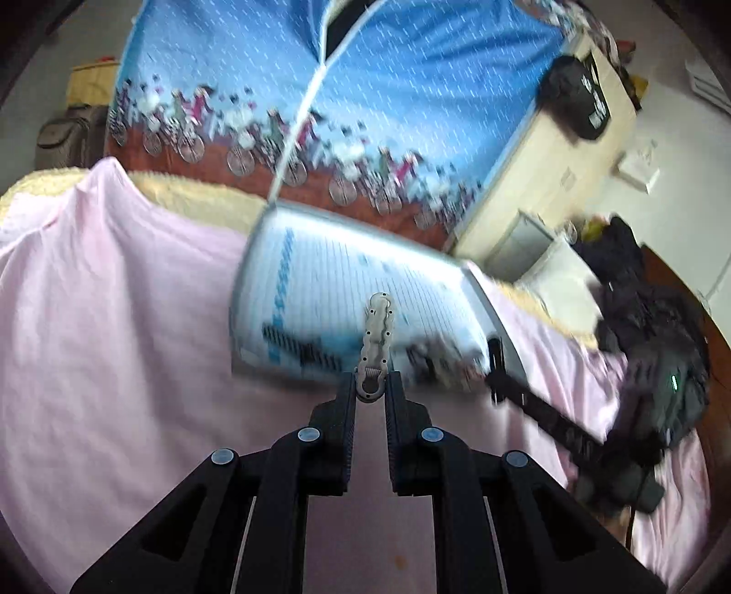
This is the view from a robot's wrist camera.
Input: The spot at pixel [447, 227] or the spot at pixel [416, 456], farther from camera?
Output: The spot at pixel [447, 227].
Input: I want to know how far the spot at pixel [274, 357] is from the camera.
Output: 227 mm.
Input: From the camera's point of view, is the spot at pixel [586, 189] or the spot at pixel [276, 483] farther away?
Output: The spot at pixel [586, 189].
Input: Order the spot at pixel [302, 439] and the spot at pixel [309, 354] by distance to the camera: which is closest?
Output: The spot at pixel [302, 439].
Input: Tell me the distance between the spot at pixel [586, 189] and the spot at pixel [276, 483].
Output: 1737 mm.
